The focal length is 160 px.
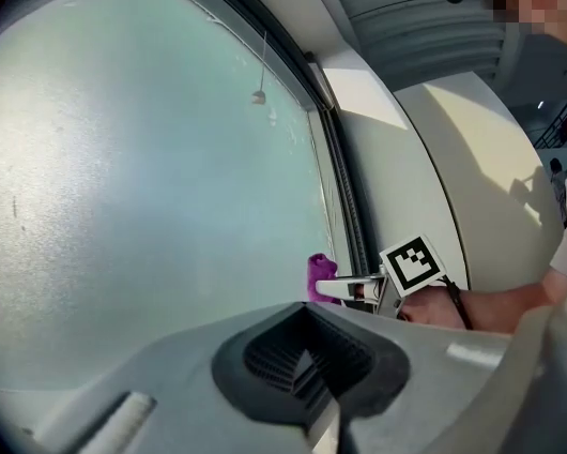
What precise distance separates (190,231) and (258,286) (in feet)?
0.396

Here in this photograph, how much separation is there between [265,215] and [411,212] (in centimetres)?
44.8

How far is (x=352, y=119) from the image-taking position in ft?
1.851

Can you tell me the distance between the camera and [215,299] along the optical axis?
17.7 cm

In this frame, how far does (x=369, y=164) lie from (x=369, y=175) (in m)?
0.043

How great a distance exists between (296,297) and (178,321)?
210mm

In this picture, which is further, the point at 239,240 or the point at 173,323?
the point at 239,240

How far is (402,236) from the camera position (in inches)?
16.63

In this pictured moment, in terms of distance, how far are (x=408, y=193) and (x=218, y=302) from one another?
0.565m

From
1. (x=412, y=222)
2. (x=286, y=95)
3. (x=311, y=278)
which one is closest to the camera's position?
(x=311, y=278)

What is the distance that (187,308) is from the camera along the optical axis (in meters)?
0.150

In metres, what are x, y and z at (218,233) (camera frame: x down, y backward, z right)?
(0.009, -0.200, -0.082)

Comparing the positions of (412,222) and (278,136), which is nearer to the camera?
(278,136)

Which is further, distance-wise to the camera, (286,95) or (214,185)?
(286,95)

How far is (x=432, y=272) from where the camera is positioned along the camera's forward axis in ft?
0.466

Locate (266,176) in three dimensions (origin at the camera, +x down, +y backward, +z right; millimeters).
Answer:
(-96, -295, -32)

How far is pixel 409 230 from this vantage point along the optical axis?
41.0cm

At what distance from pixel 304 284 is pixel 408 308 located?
0.200m

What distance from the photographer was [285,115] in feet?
1.351

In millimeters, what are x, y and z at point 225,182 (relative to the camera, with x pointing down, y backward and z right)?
(-62, -220, -84)

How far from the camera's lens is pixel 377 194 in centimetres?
48.3

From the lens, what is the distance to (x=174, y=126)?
0.166 meters

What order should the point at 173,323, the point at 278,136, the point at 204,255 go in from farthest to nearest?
the point at 278,136 > the point at 204,255 > the point at 173,323
